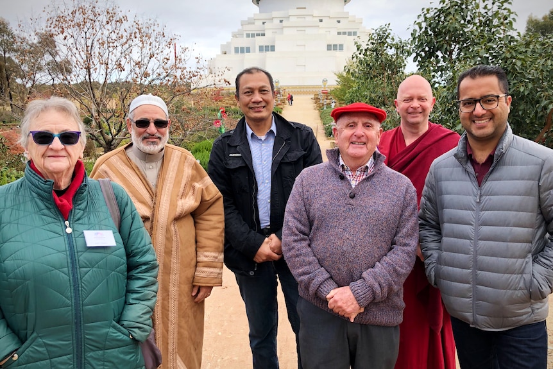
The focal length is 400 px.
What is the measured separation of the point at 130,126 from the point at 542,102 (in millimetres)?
3472

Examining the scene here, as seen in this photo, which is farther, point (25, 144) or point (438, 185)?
point (438, 185)

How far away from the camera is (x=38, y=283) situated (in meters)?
1.71

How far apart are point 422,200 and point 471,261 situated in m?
0.50

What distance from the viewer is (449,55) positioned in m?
4.74

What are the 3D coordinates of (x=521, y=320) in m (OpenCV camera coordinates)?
(1.25, 0.70, 2.04)

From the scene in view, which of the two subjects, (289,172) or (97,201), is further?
(289,172)

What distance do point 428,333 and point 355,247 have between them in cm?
103

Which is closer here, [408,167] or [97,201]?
[97,201]

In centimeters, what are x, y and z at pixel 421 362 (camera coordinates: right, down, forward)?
(94, 116, 259)

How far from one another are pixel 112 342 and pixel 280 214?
1.36m

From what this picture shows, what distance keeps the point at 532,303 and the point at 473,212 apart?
0.54 metres

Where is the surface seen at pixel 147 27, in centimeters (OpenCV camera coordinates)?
(-250, -303, 769)

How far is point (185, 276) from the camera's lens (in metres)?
2.55

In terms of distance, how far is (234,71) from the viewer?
5188cm

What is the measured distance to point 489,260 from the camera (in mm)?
2070

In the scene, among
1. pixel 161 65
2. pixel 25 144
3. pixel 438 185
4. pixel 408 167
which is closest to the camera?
pixel 25 144

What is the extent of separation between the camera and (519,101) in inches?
149

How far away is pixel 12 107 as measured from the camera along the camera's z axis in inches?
330

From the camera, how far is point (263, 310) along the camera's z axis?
9.59 ft

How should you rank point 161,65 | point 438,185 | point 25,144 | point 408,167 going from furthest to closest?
point 161,65 > point 408,167 > point 438,185 > point 25,144

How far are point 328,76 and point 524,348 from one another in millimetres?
48275

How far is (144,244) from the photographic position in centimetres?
204
